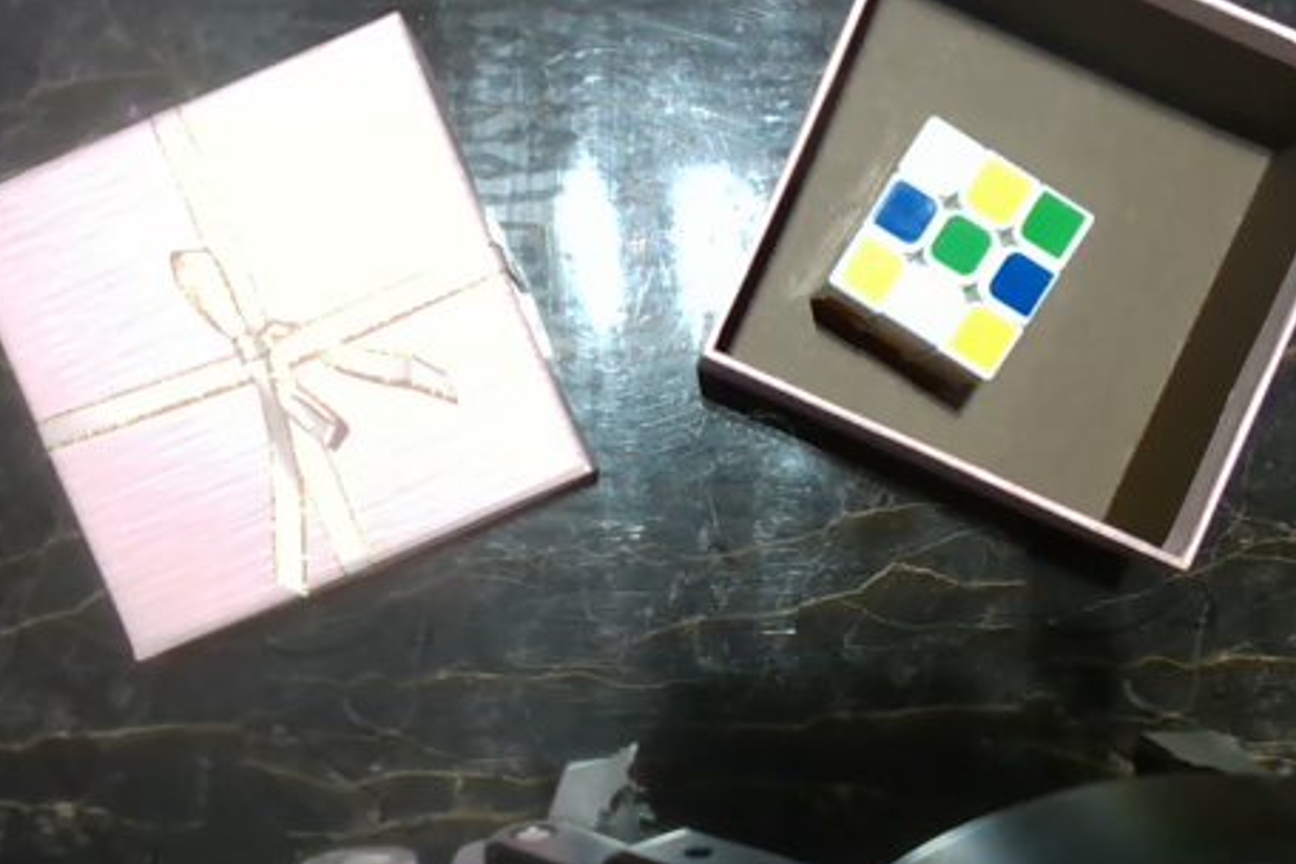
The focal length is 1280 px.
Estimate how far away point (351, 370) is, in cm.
39.1
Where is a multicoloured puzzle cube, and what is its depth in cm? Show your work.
Pixel: (964, 245)
Edge pixels: (875, 208), (1036, 309)
Size in the image = sqrt((1036 - 875)^2 + (309 - 208)^2) = 190 px
Physical size ≈ 5.4 cm
Depth = focal length * physical size / size in the image = 1280 * 5.4 / 190 = 36.4 cm
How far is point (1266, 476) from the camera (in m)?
0.423
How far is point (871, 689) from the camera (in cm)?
42.4
